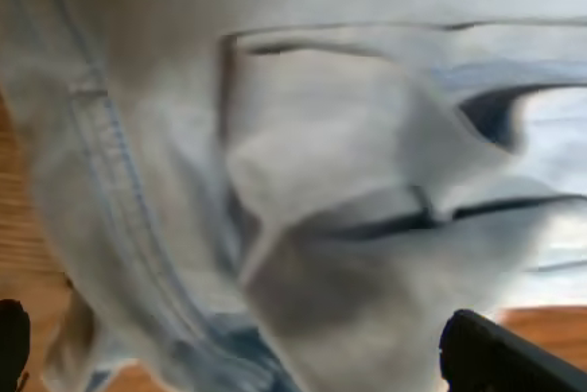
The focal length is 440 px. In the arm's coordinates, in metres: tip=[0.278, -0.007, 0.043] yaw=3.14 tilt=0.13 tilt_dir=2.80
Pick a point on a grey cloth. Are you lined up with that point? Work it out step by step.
Grey cloth: pixel (337, 113)
Where the gripper would land: (227, 276)
Offset right in the picture ≈ 0.025 m
Offset up in the picture ≈ 0.039 m
Picture right, in the arm's axes = (cos(yaw), sin(yaw)) = (cos(3.14), sin(3.14)) = (-1.000, 0.002)
Picture up, in the arm's axes = (-sin(yaw), cos(yaw)) = (-0.002, -1.000)
Move = offset right * picture right + offset up * picture up = 0.025 * (-1.000, 0.002) + 0.039 * (-0.002, -1.000) = (-0.025, -0.039) m
Goal = tip + move = (0.278, -0.007) + (-0.025, -0.039) = (0.253, -0.046) m
Distance to move = sqrt((-0.025)^2 + (-0.039)^2) = 0.046 m
Lined up (within 0.02 m)? 0.046 >= 0.02, so no
